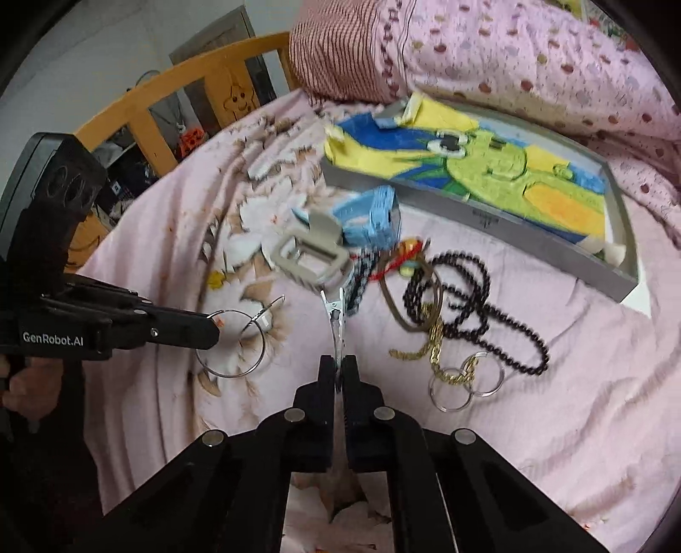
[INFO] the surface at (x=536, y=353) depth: 0.137 meters
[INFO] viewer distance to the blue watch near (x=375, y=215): 0.190 meters
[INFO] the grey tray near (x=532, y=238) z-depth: 0.164 meters
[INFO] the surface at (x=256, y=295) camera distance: 0.210 meters
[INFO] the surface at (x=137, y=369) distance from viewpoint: 0.185 meters
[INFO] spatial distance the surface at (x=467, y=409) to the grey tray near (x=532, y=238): 0.143 meters
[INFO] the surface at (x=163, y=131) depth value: 1.369 meters
